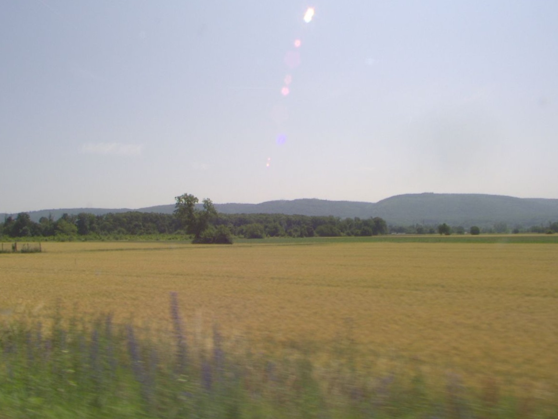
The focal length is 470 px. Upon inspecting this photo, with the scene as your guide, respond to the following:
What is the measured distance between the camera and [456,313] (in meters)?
12.4

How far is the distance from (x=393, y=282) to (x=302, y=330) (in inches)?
472

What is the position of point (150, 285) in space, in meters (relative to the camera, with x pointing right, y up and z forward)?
(-5.51, -3.13, 19.61)

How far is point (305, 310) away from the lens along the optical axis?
1323 centimetres

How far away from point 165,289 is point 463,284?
12373 mm

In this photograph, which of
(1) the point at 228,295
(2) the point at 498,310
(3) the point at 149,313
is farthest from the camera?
(1) the point at 228,295

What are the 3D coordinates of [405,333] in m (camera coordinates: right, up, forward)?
(2.72, -2.58, 10.26)

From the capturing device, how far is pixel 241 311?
12.9 meters

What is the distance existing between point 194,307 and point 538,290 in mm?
12506

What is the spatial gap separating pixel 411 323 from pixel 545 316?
3.93 metres

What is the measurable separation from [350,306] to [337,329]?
3.30m

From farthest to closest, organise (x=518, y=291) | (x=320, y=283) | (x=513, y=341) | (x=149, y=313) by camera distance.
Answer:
(x=320, y=283), (x=518, y=291), (x=149, y=313), (x=513, y=341)

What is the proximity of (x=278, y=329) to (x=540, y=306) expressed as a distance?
858 cm

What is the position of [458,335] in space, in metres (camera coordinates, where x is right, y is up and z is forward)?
(3.73, -2.53, 10.00)

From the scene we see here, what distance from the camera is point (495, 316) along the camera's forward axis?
40.4 feet

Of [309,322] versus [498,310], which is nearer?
[309,322]

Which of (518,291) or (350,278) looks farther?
(350,278)

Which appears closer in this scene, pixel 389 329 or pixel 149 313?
pixel 389 329

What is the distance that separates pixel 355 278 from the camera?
21.9 meters

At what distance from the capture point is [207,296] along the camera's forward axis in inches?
629

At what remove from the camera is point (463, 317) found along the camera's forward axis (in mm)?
12019

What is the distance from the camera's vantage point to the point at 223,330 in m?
9.93

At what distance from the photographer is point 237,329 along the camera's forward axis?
33.7ft
